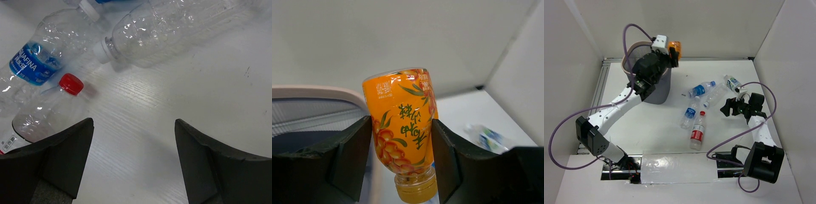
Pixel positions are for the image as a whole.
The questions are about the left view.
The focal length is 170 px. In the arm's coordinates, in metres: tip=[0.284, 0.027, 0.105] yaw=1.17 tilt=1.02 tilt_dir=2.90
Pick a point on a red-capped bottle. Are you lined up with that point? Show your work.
Red-capped bottle: at (46, 114)
Spot straight below the gripper: (152, 122)
Gap right in the picture ≈ -0.184 m
Gap up in the picture ≈ 0.012 m
Picture right, in the arm's axes = (cos(yaw), sin(yaw)) = (cos(1.17), sin(1.17)) = (0.390, 0.921)
Picture up, in the arm's axes = (-sin(yaw), cos(yaw)) = (-0.921, 0.390)
Move = gap right · picture right + gap up · picture up = -0.184 · (0.390, 0.921) + 0.012 · (-0.921, 0.390) = (-0.083, -0.165) m
Goal = tip + move = (0.284, 0.027) + (-0.083, -0.165) = (0.201, -0.138) m
Length of the move = √((-0.083)² + (-0.165)²) = 0.185 m
Lined up (within 0.02 m)? 0.185 ≥ 0.02, so no
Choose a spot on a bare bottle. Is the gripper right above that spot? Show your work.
Bare bottle: at (170, 25)
Spot straight below the gripper: (152, 122)
Gap right in the picture ≈ 0.028 m
Gap up in the picture ≈ 0.141 m
Picture right, in the arm's axes = (cos(yaw), sin(yaw)) = (cos(1.17), sin(1.17)) = (0.390, 0.921)
Picture up, in the arm's axes = (-sin(yaw), cos(yaw)) = (-0.921, 0.390)
Move = gap right · picture right + gap up · picture up = 0.028 · (0.390, 0.921) + 0.141 · (-0.921, 0.390) = (-0.119, 0.081) m
Goal = tip + move = (0.284, 0.027) + (-0.119, 0.081) = (0.165, 0.108) m
Length of the move = √((-0.119)² + 0.081²) = 0.144 m
Lined up (within 0.02 m)? 0.144 ≥ 0.02, so no
